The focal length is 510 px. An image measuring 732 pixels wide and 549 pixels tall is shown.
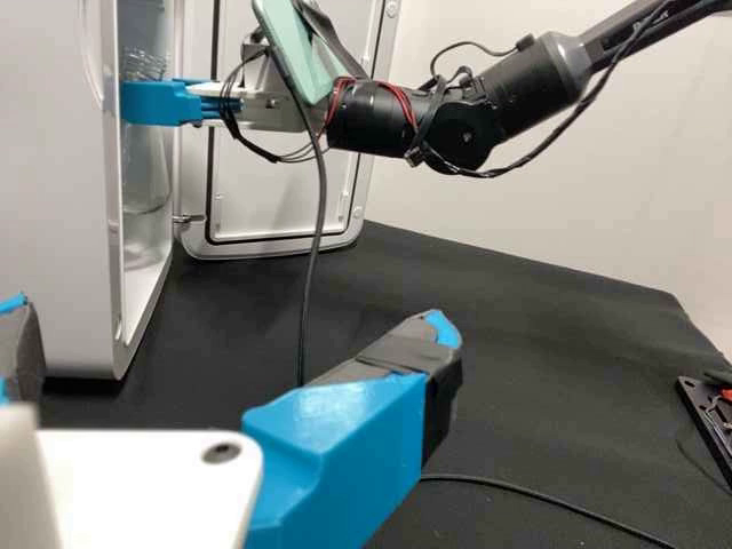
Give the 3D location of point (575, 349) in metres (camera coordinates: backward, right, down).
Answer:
(-0.603, 0.251, 0.086)

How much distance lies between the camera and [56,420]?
36.1 centimetres

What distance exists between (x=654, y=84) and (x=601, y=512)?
23.98 inches

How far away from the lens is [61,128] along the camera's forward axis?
29.2 centimetres

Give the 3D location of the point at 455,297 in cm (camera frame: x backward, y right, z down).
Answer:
(-67.0, 12.3, 2.9)

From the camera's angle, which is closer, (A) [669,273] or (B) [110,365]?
(B) [110,365]

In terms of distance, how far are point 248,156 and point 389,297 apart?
0.791ft

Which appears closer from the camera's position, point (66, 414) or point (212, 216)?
point (66, 414)

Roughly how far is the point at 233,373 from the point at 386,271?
31.4cm

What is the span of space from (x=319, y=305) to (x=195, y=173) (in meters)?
0.203

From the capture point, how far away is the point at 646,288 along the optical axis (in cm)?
83.7

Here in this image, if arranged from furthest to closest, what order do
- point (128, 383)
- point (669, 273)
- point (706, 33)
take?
point (669, 273)
point (706, 33)
point (128, 383)

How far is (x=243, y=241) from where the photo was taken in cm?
64.5

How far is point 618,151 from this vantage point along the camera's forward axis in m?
0.765

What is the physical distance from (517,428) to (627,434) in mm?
111

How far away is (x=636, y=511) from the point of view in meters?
0.386

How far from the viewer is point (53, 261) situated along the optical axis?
327mm

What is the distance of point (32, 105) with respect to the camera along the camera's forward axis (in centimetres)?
28.5

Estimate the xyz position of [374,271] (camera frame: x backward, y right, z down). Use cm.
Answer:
(-70.2, 1.7, -0.6)

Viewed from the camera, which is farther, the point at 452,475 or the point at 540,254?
the point at 540,254

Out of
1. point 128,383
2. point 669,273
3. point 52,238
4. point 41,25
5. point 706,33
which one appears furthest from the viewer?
point 669,273

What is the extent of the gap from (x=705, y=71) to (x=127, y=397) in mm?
812

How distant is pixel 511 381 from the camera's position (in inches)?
20.22
